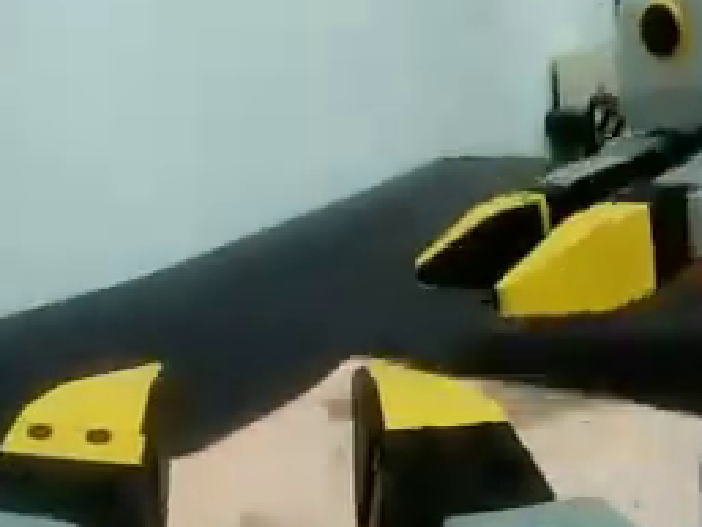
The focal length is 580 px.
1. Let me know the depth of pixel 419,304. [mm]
411 mm.
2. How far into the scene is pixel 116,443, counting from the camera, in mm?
84 mm.
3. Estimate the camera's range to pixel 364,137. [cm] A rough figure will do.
75 cm.
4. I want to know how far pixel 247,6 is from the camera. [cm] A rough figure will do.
56 cm.
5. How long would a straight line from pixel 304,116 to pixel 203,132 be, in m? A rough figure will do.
0.15 m.
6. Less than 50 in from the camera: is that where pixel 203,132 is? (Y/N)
Y.
